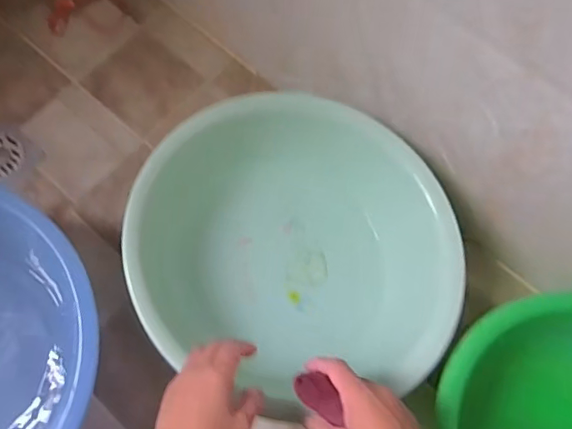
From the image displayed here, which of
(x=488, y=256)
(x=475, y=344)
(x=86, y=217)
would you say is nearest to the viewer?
(x=475, y=344)

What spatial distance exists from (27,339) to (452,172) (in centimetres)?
58.8

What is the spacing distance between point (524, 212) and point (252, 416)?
0.43m

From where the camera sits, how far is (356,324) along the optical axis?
69.7 centimetres

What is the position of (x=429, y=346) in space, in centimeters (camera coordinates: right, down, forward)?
(15.0, 14.4, 62.2)

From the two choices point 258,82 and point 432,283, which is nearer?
point 432,283

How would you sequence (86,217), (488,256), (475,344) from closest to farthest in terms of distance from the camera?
(475,344)
(86,217)
(488,256)

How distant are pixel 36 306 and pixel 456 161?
567 millimetres

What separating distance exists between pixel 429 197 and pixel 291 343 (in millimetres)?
253

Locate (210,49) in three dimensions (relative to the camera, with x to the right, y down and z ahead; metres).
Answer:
(-0.126, -0.271, 0.822)

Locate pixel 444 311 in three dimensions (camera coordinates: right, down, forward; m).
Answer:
(0.168, 0.107, 0.632)

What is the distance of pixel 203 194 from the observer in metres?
0.71

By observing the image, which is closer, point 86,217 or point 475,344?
point 475,344

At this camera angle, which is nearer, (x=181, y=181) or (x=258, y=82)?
(x=181, y=181)

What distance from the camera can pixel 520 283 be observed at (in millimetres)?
777

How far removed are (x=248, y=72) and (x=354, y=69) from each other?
0.20 metres

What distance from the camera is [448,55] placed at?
0.60 m

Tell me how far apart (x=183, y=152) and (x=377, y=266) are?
0.30m

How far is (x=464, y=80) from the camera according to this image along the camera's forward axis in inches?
23.93

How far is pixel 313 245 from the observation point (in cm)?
73.9

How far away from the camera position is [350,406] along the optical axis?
1.543 feet

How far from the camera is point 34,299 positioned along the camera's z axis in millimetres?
621

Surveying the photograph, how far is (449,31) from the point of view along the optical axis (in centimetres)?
57.3
